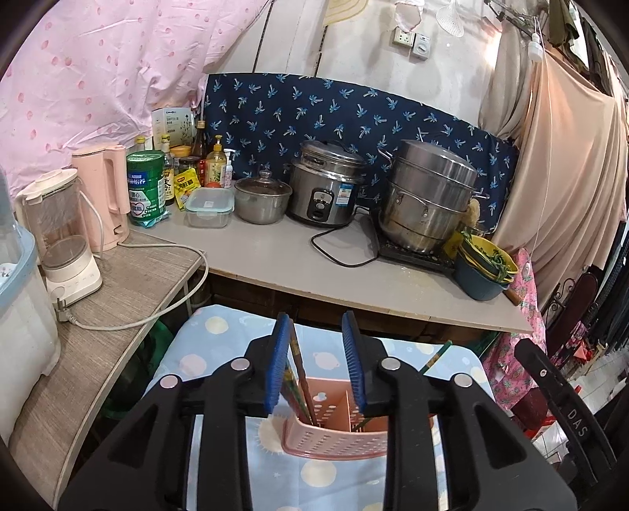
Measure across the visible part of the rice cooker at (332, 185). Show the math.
Real size ≈ 22.4 cm
Endpoints: (291, 177), (358, 190)
Size in the image = sqrt((358 - 291)^2 + (190 - 177)^2) = 68 px
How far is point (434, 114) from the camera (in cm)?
78.0
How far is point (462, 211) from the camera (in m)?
0.649
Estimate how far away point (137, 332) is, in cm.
29.4
